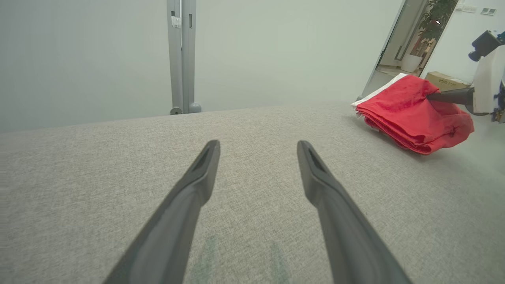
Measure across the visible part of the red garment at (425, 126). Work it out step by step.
True span ≈ 14.0 cm
Edges: (383, 89), (450, 147)
Span in the image = √((450 - 383)² + (147 - 89)²) = 89 px
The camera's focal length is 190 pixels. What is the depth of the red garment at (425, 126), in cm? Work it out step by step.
Distance from the camera = focal length × true span / span in the image = 190 × 14.0 / 89 = 29.9 cm
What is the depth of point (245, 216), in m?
0.158
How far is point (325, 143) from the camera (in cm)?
29.1
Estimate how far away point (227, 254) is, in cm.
12.9
